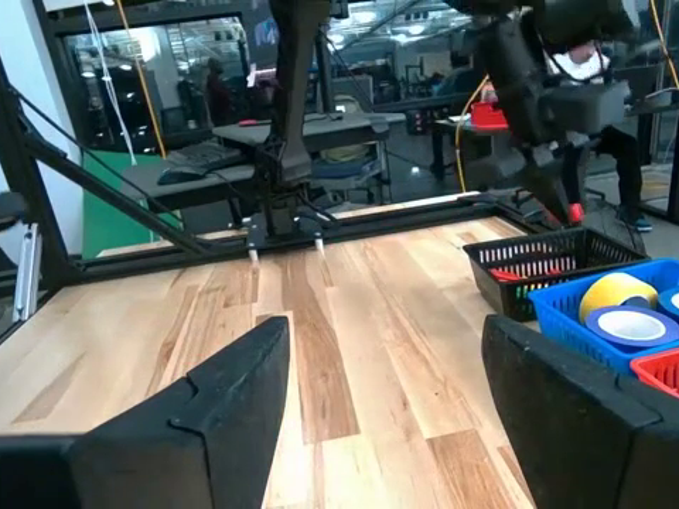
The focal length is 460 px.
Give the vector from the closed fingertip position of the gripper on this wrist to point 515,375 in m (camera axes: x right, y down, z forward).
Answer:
(0.021, 0.004, -0.021)

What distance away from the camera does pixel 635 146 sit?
2530 mm

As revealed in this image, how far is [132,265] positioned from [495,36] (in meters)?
0.622

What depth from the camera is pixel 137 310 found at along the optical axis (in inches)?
24.04

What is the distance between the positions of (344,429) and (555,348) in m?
0.291

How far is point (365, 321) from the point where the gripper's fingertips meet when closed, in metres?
0.396

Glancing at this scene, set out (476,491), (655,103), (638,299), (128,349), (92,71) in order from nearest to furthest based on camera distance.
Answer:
(476,491) < (638,299) < (128,349) < (655,103) < (92,71)

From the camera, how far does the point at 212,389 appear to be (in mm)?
70

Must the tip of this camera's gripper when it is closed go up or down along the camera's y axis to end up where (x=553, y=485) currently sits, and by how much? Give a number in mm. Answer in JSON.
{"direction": "down", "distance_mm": 20}

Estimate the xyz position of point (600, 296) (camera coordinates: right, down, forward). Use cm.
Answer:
(21.9, 3.5, 37.6)

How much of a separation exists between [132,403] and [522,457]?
408 mm

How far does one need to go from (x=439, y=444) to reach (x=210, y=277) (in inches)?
18.27

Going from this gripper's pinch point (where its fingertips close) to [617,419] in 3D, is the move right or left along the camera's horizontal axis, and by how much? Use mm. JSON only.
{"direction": "right", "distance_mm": 25}

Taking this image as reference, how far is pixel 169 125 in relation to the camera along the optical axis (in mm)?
3158

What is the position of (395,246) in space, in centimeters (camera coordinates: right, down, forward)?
(8.7, -1.2, 71.0)

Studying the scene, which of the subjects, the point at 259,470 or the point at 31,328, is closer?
the point at 259,470

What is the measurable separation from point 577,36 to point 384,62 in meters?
3.369

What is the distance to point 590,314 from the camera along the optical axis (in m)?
0.357

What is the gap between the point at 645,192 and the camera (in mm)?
3348

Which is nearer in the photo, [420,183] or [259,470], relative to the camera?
[259,470]

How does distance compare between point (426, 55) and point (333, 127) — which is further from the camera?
point (426, 55)

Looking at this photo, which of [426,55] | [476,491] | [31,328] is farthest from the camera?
[426,55]

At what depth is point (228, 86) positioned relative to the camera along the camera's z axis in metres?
3.091

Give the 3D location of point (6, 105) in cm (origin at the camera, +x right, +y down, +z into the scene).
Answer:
(-44.2, -19.8, 61.1)

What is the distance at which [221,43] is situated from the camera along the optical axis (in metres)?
2.972

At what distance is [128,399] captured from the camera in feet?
1.378

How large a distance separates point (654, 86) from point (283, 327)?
3.285m
